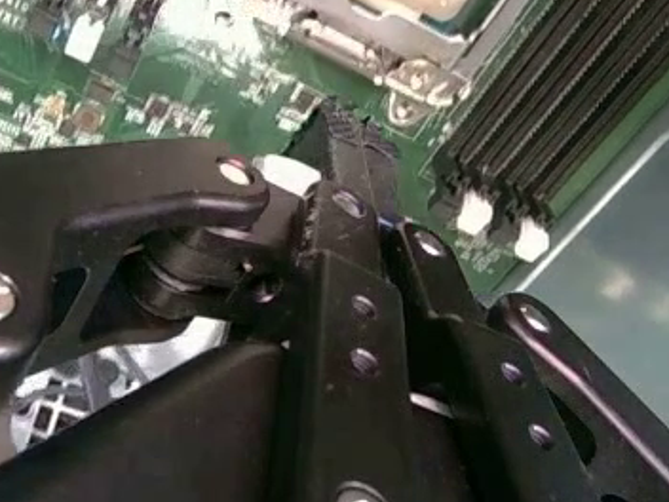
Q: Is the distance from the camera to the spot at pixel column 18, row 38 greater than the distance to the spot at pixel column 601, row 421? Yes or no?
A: yes
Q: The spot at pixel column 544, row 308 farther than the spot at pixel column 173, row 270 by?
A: 2 cm
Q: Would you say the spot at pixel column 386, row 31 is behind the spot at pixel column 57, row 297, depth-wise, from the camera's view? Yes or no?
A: yes
